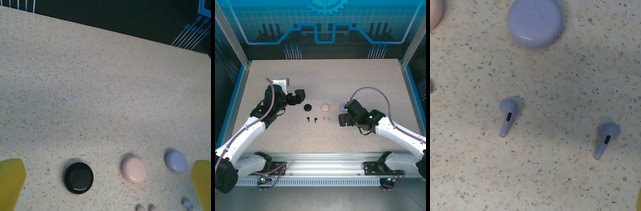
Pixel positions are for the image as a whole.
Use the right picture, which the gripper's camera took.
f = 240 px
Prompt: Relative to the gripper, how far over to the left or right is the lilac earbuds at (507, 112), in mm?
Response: Left by 13 millimetres

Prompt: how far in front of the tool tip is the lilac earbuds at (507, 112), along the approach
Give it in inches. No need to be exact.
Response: 5 inches

